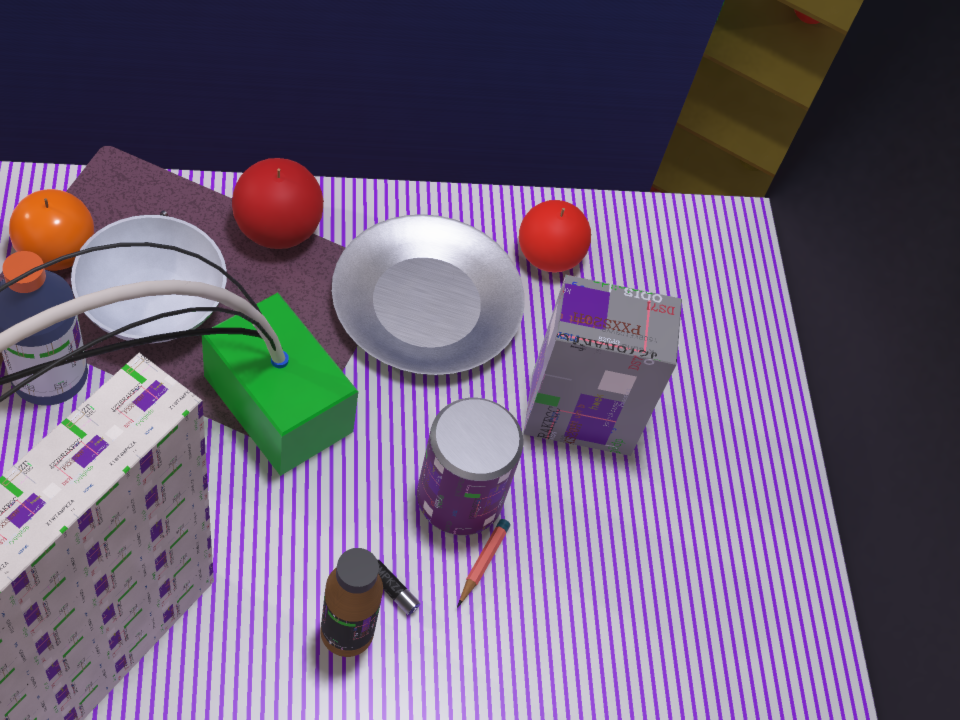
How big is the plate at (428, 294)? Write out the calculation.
Physical size ≈ 17.6 cm
Edge pixels: (334, 271), (521, 317)
Apparent size = √((521 − 334)² + (317 − 271)²) = 193 px
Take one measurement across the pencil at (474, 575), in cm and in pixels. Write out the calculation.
Physical size ≈ 8.6 cm
Edge pixels: (457, 607), (506, 520)
Apparent size = √((506 − 457)² + (607 − 520)²) = 100 px
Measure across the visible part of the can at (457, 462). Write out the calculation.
Physical size ≈ 7.1 cm
Edge pixels: (425, 452), (511, 480)
Apparent size = √((511 − 425)² + (480 − 452)²) = 90 px
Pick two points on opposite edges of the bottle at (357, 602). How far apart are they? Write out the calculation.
Physical size ≈ 4.0 cm
Edge pixels: (324, 599), (379, 605)
Apparent size = √((379 − 324)² + (605 − 599)²) = 55 px
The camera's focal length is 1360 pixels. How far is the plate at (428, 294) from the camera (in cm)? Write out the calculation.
Distance from the camera = focal length × physical size ÷ apparent size = 1360 × 17.6 ÷ 193 = 124.0 cm
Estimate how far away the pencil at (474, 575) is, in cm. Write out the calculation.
Distance from the camera = focal length × physical size ÷ apparent size = 1360 × 8.6 ÷ 100 = 117.0 cm
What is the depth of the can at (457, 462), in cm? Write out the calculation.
Distance from the camera = focal length × physical size ÷ apparent size = 1360 × 7.1 ÷ 90 = 107.3 cm
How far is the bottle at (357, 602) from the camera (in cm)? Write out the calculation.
Distance from the camera = focal length × physical size ÷ apparent size = 1360 × 4.0 ÷ 55 = 98.9 cm
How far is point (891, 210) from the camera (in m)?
1.10
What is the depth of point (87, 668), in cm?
95.3
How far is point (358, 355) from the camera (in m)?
1.21
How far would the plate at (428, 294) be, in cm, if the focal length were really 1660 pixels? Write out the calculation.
Distance from the camera = focal length × physical size ÷ apparent size = 1660 × 17.6 ÷ 193 = 151.4 cm
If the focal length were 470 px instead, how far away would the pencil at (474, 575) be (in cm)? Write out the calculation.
Distance from the camera = focal length × physical size ÷ apparent size = 470 × 8.6 ÷ 100 = 40.4 cm
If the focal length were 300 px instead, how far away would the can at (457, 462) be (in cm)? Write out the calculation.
Distance from the camera = focal length × physical size ÷ apparent size = 300 × 7.1 ÷ 90 = 23.7 cm
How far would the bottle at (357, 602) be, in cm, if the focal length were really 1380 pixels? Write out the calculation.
Distance from the camera = focal length × physical size ÷ apparent size = 1380 × 4.0 ÷ 55 = 100.4 cm
